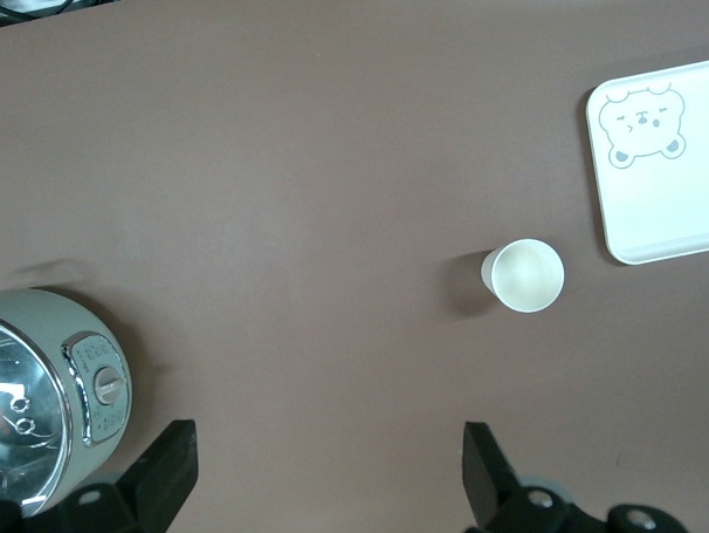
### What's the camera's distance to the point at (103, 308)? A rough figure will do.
57 cm

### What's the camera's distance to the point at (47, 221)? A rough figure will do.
57 cm

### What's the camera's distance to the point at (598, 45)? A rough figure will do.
54 cm

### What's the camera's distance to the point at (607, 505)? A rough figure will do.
57 cm

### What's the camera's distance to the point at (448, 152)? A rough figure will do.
55 cm

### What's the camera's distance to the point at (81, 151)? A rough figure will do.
56 cm

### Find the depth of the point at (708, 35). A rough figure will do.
54 cm

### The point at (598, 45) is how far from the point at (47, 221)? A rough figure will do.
71 cm

